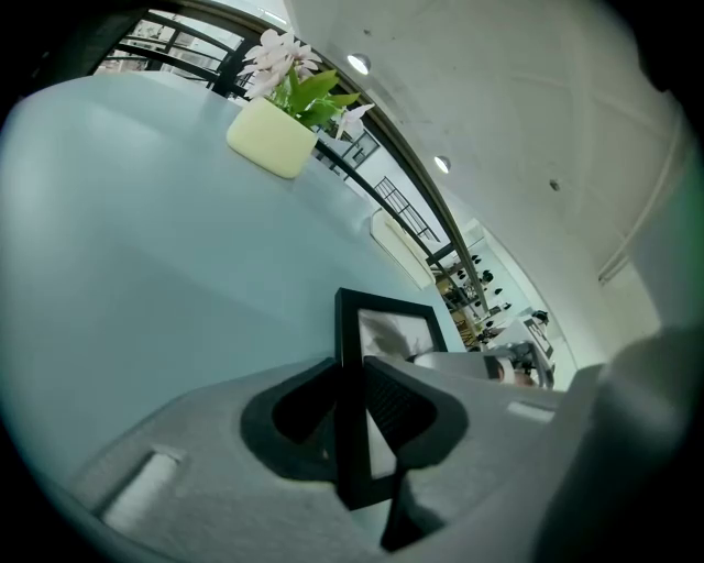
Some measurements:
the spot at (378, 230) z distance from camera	35.4 centimeters
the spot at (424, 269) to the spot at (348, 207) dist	24.1 centimeters
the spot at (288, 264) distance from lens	13.7 centimeters
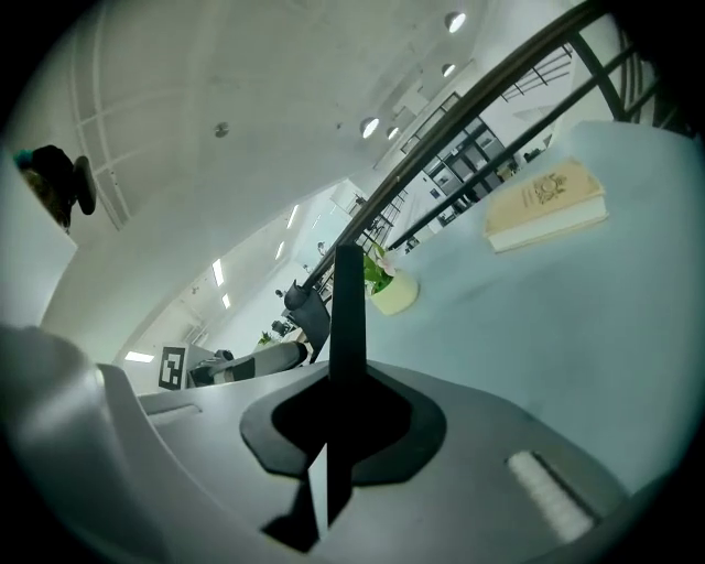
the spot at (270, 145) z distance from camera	230.5 centimeters
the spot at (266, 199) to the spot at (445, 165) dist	585.1 centimeters
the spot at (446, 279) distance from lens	34.3 centimeters
